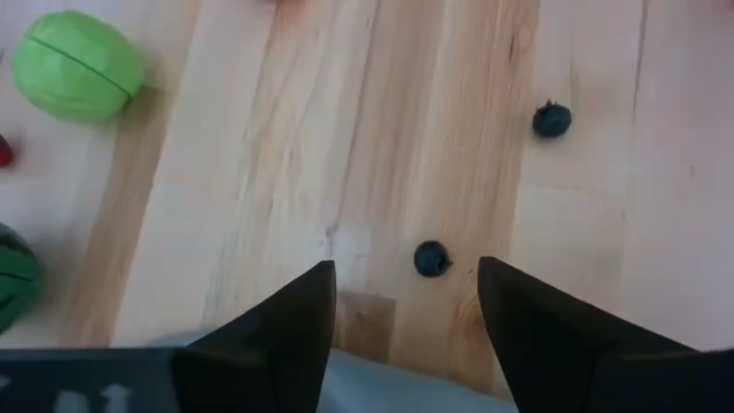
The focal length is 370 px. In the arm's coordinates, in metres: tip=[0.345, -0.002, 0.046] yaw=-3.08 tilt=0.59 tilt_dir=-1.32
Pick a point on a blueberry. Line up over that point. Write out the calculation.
Blueberry: at (432, 259)
Going straight down, the gripper lands at: (410, 282)
Gap right in the image ≈ 0.010 m
Gap up in the image ≈ 0.009 m
Image right, in the arm's axes = (cos(yaw), sin(yaw)) = (cos(-3.08), sin(-3.08)) = (-0.998, -0.062)
Image up, in the arm's axes = (-sin(yaw), cos(yaw)) = (0.062, -0.998)
Move = gap right · image right + gap up · image up = 0.010 · (-0.998, -0.062) + 0.009 · (0.062, -0.998) = (-0.009, -0.010) m
Goal = tip + move = (0.345, -0.002) + (-0.009, -0.010) = (0.336, -0.012) m
Length of the move = √((-0.009)² + (-0.010)²) = 0.013 m
Lined up before the move (within 0.02 m)? 0.013 < 0.02, so yes
